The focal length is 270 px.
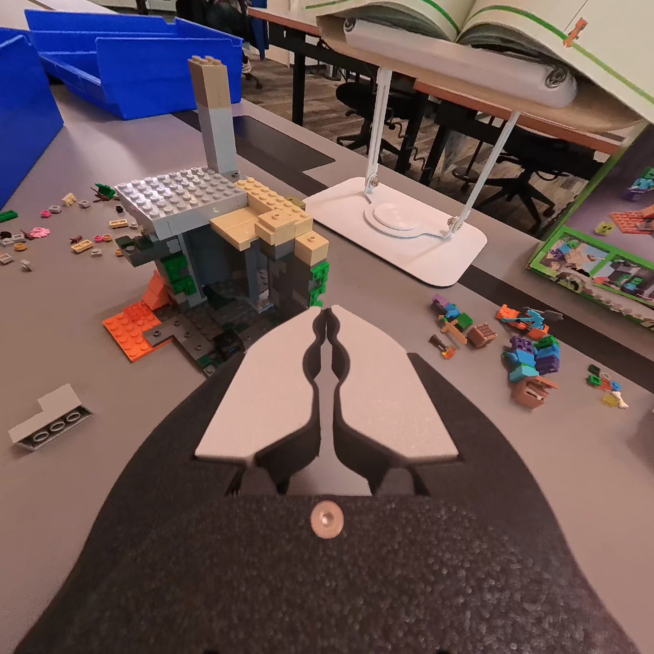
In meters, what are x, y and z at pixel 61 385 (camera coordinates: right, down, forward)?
(-0.180, 0.039, 0.186)

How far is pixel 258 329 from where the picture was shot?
0.23m

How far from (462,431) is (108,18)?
891 millimetres

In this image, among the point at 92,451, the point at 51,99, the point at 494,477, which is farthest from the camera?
the point at 51,99

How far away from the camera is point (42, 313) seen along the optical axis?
0.22 m

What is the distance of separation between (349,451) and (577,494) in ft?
0.70

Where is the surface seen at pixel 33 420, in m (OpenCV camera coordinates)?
(-0.167, 0.053, 0.156)

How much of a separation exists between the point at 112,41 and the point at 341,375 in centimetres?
61.8

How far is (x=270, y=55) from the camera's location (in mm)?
4480

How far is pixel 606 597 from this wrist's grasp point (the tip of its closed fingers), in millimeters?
221

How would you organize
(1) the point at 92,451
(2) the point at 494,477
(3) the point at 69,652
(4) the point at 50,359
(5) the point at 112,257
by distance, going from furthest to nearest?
(5) the point at 112,257, (4) the point at 50,359, (1) the point at 92,451, (2) the point at 494,477, (3) the point at 69,652

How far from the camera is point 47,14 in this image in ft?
1.54

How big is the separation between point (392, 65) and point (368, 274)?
20.0 cm

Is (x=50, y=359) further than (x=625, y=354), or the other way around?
(x=625, y=354)

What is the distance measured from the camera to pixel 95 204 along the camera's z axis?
31.8cm

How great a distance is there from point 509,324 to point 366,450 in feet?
0.91

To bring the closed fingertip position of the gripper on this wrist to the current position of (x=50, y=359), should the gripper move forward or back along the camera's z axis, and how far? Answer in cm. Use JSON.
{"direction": "forward", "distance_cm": 5.2}

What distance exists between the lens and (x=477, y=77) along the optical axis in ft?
0.72

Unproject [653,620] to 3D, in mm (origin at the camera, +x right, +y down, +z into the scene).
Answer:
(176, 158, 148)

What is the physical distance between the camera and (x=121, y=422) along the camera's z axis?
0.18 m

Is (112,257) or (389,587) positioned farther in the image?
(112,257)

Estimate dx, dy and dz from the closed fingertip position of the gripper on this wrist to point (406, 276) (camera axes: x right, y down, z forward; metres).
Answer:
(0.089, -0.049, 0.164)

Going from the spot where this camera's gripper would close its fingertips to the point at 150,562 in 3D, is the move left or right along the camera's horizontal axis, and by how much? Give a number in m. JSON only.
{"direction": "left", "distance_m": 0.029}

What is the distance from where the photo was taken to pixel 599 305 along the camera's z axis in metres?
0.32

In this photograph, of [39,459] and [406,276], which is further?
[406,276]

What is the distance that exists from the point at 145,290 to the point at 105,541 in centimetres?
24.3

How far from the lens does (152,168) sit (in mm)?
387
